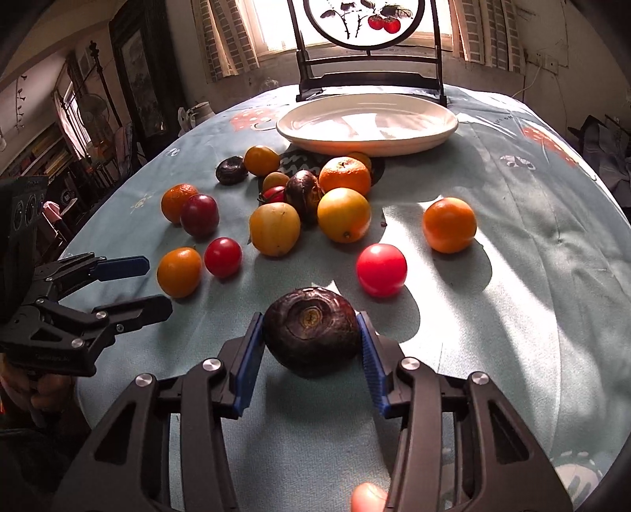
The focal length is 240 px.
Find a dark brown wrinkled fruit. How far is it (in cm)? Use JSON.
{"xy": [312, 334], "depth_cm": 10.2}
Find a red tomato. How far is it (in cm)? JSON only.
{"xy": [382, 265], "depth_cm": 12.8}
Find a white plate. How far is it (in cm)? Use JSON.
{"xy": [375, 125], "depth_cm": 31.5}
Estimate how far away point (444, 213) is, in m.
0.138
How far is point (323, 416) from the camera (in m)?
0.097
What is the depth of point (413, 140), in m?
0.206
